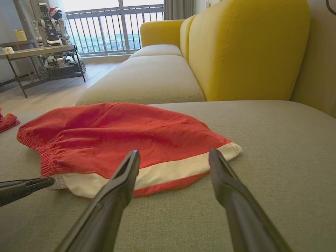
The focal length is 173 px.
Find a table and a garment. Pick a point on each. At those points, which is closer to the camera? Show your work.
Table: pixel (40, 51), depth ≈ 186.3 cm
Garment: pixel (122, 136), depth ≈ 29.3 cm
Comparison: 29.3 < 186.3
Closer: garment
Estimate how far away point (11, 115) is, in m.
0.433
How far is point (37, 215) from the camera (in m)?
0.224
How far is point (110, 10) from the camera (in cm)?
344.3
